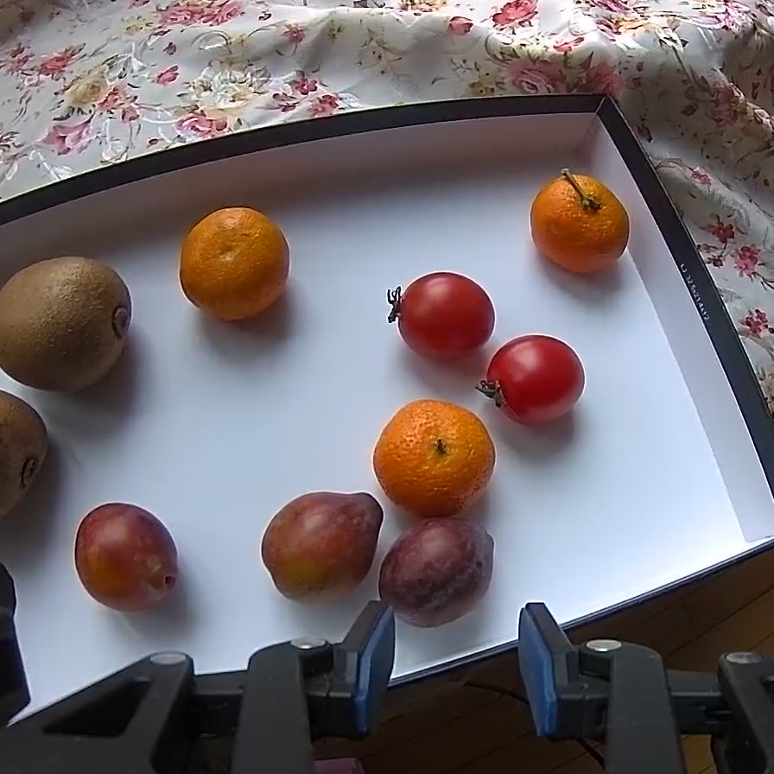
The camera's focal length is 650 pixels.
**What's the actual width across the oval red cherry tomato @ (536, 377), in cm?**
~3.3 centimeters

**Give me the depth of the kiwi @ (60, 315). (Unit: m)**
~0.184 meters

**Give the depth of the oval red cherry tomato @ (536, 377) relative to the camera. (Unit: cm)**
~22.6 centimeters

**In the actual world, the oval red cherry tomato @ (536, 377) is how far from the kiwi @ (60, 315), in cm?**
~16.9 centimeters

